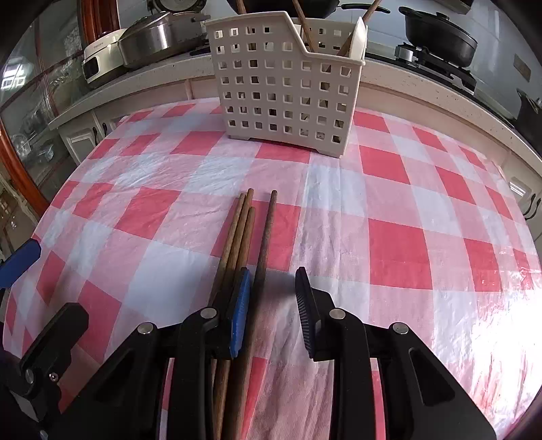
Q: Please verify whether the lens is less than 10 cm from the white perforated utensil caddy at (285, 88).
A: no
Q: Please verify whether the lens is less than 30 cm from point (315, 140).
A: yes
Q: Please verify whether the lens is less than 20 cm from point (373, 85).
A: no
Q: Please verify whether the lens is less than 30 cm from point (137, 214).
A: yes
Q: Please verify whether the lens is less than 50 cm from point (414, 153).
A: yes
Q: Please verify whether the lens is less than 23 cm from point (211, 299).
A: yes
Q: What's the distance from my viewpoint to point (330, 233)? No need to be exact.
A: 15 cm
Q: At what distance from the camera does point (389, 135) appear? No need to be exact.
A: 25 cm
